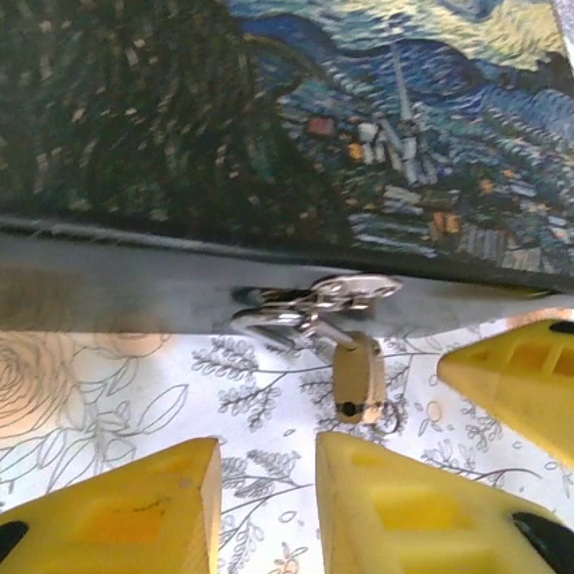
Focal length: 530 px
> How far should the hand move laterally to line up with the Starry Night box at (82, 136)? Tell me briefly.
Around 0.030 meters left.
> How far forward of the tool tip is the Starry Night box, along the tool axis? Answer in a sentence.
The Starry Night box is 0.014 meters ahead.
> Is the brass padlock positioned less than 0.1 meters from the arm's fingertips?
yes
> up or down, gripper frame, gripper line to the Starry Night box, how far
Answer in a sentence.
Jog 0.055 meters up.
